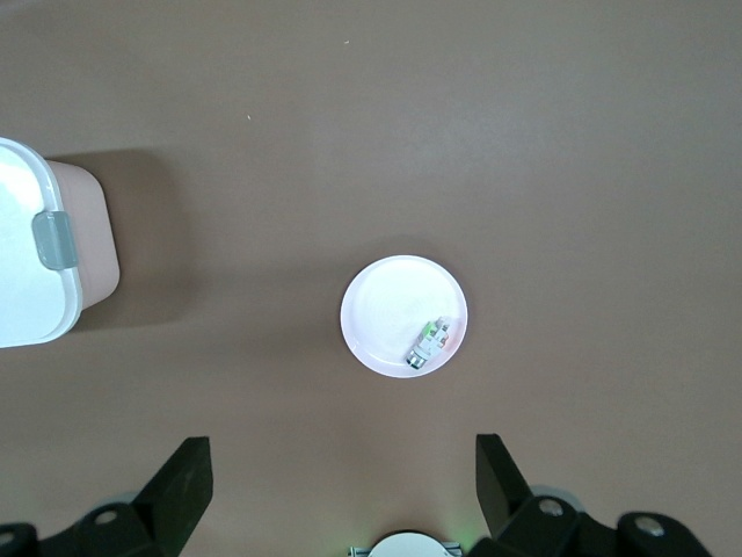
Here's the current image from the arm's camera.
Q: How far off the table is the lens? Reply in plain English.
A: The lens's height over the table is 64.9 centimetres.
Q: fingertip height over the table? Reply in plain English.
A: The tool tip's height over the table is 50.0 centimetres.
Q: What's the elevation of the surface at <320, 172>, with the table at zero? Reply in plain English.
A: Measured up from the table, the surface at <320, 172> is at 0.0 centimetres.
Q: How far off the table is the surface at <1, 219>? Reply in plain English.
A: Measured up from the table, the surface at <1, 219> is at 15.2 centimetres.
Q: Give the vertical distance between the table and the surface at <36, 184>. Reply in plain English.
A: The surface at <36, 184> is 15.3 centimetres above the table.
